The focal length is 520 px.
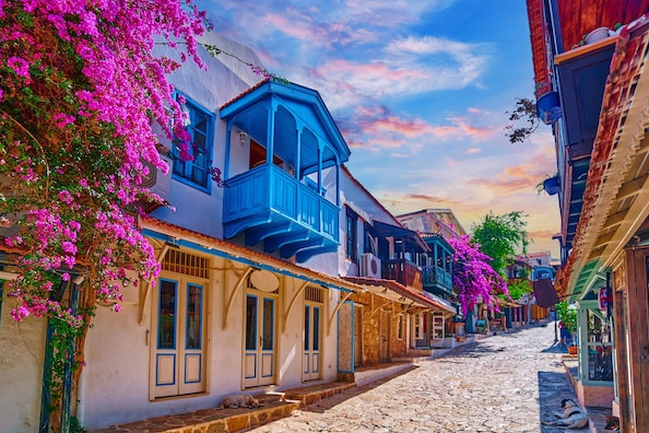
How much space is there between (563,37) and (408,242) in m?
16.9

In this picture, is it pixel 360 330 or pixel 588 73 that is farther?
pixel 360 330

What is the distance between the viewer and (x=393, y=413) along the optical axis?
1085cm

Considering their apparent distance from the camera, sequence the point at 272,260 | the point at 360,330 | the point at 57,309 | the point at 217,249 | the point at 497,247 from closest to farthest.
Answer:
the point at 57,309 < the point at 217,249 < the point at 272,260 < the point at 360,330 < the point at 497,247

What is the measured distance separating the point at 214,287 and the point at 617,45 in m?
9.18

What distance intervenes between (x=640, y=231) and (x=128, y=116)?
5002 mm

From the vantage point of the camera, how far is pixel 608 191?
10.9 ft

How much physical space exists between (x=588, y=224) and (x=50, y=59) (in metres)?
5.20

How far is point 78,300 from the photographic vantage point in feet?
21.1

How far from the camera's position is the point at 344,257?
18116 mm

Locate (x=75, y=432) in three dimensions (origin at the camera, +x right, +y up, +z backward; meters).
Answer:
(-3.11, -2.70, -6.43)

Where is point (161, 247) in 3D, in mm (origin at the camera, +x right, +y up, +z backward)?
(-2682, -512, -8467)

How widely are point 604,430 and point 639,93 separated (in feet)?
24.8

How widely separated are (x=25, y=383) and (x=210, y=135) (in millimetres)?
6101

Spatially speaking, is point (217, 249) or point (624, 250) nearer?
point (624, 250)

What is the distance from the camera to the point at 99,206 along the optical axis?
5.50 m

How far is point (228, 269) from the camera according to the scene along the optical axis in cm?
1047

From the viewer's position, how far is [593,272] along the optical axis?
7264 millimetres

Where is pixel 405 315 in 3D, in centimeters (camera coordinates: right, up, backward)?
(393, -478, -2490)

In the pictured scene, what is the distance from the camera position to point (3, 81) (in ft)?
15.8

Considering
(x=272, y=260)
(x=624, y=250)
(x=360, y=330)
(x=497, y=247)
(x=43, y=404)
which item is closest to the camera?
(x=624, y=250)

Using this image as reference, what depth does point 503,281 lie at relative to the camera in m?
36.2

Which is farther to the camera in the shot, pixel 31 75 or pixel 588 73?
pixel 588 73
